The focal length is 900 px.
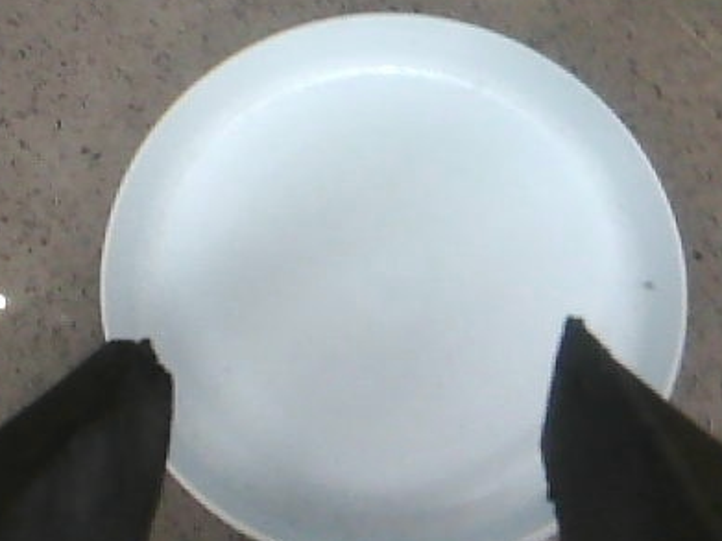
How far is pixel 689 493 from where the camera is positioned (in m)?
0.084

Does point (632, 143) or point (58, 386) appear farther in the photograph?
point (632, 143)

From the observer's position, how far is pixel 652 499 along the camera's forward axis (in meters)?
0.091

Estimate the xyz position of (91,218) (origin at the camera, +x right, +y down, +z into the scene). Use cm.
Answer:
(-9.0, -1.7, 30.1)

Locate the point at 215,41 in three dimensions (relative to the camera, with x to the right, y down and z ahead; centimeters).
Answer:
(-5.2, -8.2, 32.0)

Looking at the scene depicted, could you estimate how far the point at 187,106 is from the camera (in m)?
0.294

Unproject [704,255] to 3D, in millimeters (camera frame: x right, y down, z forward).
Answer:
(117, -5, 311)

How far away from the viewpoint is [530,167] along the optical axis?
0.311m

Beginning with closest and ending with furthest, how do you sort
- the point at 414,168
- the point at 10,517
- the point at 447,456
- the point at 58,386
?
the point at 10,517
the point at 58,386
the point at 447,456
the point at 414,168

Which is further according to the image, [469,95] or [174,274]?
[469,95]

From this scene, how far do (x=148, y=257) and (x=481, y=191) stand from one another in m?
0.113

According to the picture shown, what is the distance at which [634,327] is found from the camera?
29.4 centimetres

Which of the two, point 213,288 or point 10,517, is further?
point 213,288

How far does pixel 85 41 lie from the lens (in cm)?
31.7

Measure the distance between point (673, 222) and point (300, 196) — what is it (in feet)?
0.402

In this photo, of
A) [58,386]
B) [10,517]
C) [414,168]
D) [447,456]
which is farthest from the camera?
[414,168]

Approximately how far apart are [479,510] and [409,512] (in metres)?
0.021

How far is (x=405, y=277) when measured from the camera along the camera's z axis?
0.980 feet

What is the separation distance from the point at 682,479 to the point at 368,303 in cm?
21.2

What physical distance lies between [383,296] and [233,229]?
5.4 cm

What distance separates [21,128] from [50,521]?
0.248 meters

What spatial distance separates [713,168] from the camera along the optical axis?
32.0cm

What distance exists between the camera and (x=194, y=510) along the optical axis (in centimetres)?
28.1
